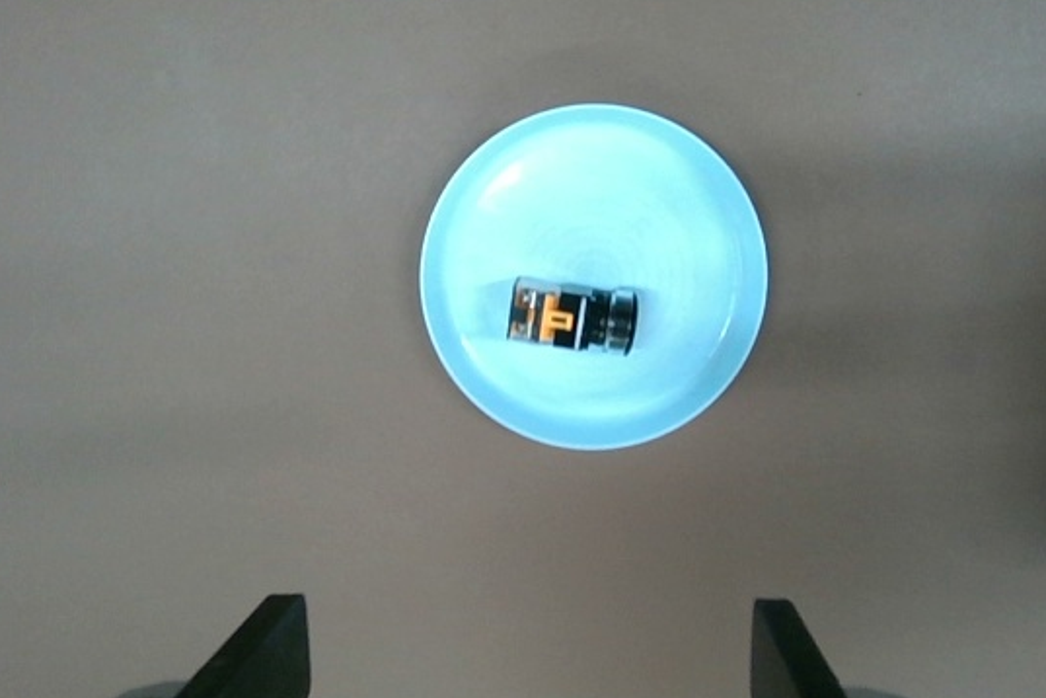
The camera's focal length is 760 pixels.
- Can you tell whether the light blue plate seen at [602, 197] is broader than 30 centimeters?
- No.
